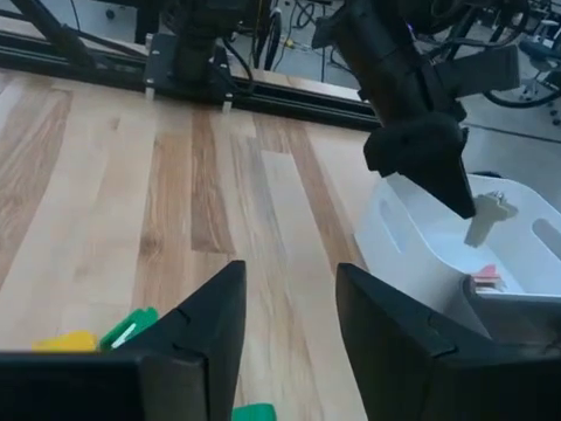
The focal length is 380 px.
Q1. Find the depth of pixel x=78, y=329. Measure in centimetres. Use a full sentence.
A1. Looking through the camera, pixel x=78, y=329 is about 24.4 cm away.

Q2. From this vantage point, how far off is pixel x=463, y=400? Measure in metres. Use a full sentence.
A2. In this image, the depth of pixel x=463, y=400 is roughly 0.052 m.

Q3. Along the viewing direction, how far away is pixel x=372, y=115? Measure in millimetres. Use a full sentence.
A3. Pixel x=372, y=115 has a depth from the camera of 652 mm.

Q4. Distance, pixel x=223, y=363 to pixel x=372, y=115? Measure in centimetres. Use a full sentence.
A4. Pixel x=223, y=363 and pixel x=372, y=115 are 63.1 cm apart.

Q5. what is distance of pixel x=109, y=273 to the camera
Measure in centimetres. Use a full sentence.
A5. The distance from the camera to pixel x=109, y=273 is 28.3 cm.

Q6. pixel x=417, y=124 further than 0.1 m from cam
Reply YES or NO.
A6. YES

